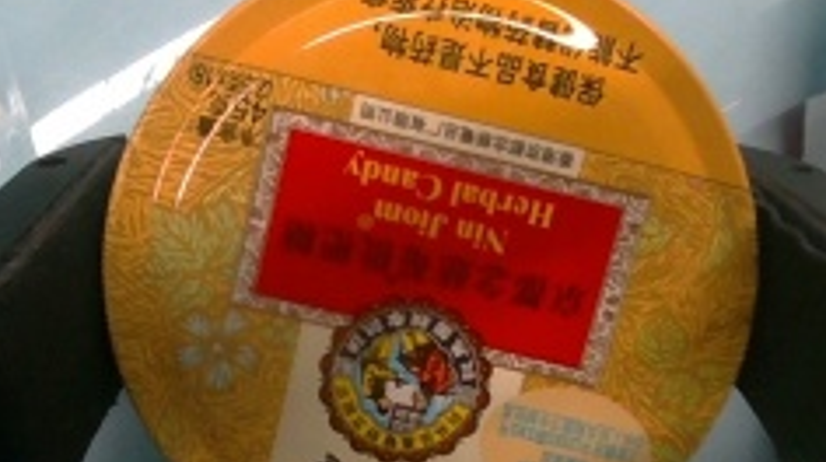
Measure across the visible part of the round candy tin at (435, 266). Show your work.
Actual span ≈ 6.5 cm
Edges: (106, 266), (754, 266)
Span in the image = 754 - 106 = 648 px
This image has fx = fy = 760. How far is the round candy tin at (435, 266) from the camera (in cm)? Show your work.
Distance from the camera = focal length * actual span / span in the image = 760 * 6.5 / 648 = 7.6 cm
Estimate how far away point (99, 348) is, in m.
0.082
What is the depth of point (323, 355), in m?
0.077
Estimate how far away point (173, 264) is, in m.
0.076
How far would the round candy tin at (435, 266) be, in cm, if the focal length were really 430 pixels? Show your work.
Distance from the camera = focal length * actual span / span in the image = 430 * 6.5 / 648 = 4.3 cm
